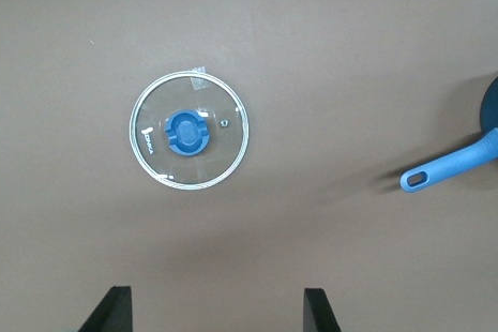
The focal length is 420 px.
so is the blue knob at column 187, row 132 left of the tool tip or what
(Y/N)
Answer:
Y.
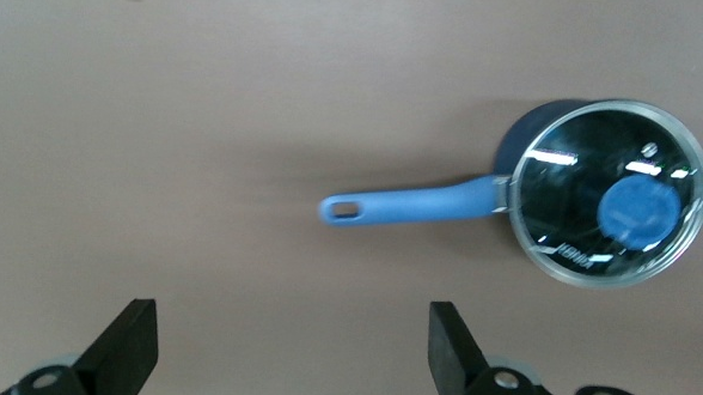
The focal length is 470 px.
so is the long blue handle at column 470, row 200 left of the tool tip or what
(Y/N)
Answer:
N.
